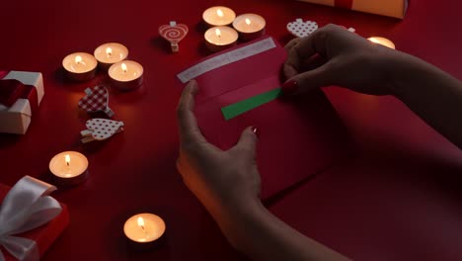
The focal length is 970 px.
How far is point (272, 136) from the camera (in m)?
0.886
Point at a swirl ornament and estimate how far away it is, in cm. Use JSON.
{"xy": [174, 34], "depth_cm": 107.8}
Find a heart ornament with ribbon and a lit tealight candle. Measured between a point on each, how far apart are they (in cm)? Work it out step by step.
Heart ornament with ribbon: at (101, 130), depth ≈ 95.4 cm
Lit tealight candle: at (144, 227), depth ≈ 87.0 cm
Difference in the image plane ≈ 10.1 cm
Depth difference = 95.4 − 87.0 = 8.4 cm
Total distance = √(difference in the image plane² + depth difference²) = √(10.1² + 8.4²) = 13.1 cm
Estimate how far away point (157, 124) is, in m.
0.978
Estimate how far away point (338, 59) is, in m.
0.918
